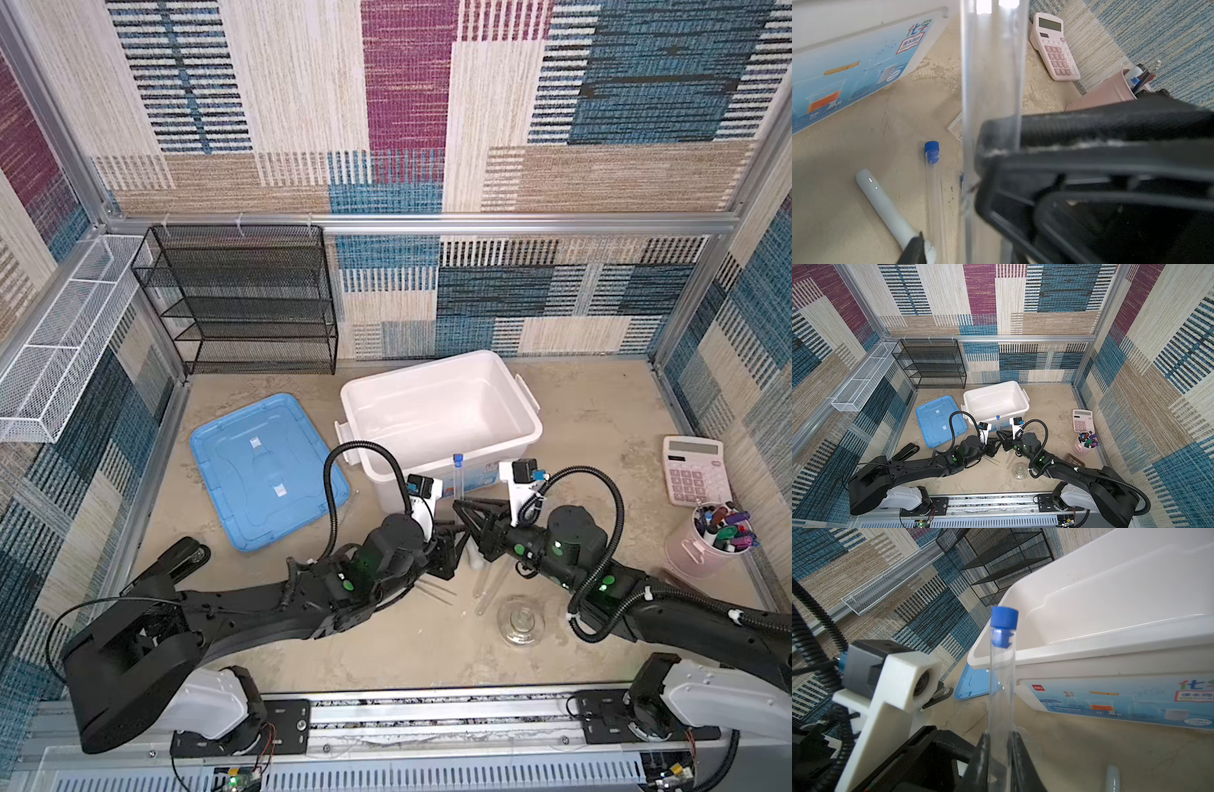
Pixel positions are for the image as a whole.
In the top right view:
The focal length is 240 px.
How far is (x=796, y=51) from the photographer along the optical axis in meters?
0.102

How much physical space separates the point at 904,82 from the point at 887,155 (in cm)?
9.3

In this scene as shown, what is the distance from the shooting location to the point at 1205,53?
0.497m

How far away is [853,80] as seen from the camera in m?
0.175

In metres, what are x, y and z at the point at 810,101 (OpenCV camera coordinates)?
(-0.135, -0.020, 0.150)

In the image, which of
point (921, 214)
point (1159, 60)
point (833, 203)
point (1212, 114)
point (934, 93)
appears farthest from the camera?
point (1159, 60)

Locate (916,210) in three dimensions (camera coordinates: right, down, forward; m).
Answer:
(-0.086, 0.070, 0.231)

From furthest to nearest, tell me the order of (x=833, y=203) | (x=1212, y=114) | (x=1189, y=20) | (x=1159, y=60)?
1. (x=1159, y=60)
2. (x=1189, y=20)
3. (x=833, y=203)
4. (x=1212, y=114)

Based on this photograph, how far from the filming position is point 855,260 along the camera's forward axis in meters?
0.183

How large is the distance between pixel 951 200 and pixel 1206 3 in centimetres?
53.6

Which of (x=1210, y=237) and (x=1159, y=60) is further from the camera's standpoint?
(x=1159, y=60)

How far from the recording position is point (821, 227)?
175 millimetres

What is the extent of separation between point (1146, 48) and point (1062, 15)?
0.196 m

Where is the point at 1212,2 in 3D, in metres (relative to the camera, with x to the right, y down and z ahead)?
(0.352, -0.210, 0.472)

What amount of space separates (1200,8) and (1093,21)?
0.177m

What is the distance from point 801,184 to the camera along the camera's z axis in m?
0.176

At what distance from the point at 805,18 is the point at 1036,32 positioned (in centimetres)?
48.8

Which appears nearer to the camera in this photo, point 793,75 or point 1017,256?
point 1017,256

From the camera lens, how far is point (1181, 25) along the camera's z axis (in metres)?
0.503

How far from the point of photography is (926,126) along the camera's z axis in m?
0.277

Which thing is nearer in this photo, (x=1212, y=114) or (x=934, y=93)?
(x=1212, y=114)

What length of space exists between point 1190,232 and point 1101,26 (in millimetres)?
585

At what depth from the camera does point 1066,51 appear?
1.963 feet
